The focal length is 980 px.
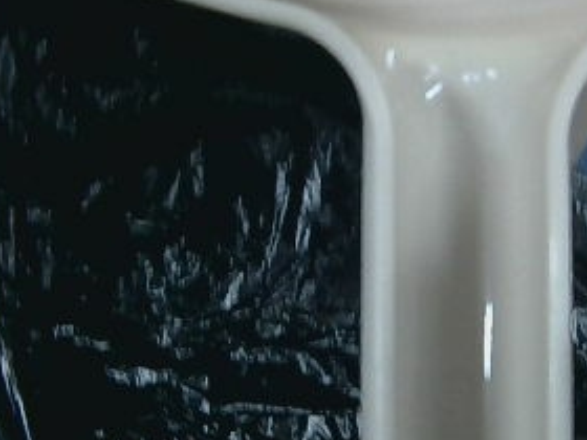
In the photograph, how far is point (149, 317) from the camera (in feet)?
1.11

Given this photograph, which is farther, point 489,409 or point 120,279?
point 120,279

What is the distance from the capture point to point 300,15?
151 mm

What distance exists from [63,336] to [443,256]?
0.718 ft

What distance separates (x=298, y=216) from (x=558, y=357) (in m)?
0.20

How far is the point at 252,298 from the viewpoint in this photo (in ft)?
1.11

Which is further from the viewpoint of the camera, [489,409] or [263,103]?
[263,103]

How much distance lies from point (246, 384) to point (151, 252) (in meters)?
0.06

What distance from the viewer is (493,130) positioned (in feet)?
0.50

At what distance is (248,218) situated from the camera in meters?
0.34

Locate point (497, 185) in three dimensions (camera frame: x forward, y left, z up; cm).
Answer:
(15.0, -3.2, 0.5)

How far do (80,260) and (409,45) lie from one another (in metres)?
0.21

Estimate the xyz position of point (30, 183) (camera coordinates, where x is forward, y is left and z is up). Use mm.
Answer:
(342, 88, 12)

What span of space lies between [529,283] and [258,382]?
0.674ft

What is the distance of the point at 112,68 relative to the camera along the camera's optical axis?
1.126ft

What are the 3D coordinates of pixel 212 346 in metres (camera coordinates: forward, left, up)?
(0.338, 0.027, -0.043)

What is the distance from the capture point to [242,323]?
0.34 meters

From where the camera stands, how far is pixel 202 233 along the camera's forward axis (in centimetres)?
33.9

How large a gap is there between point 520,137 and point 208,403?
0.21 meters

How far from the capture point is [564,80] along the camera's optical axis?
14.5cm

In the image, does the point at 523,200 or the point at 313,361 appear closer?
the point at 523,200
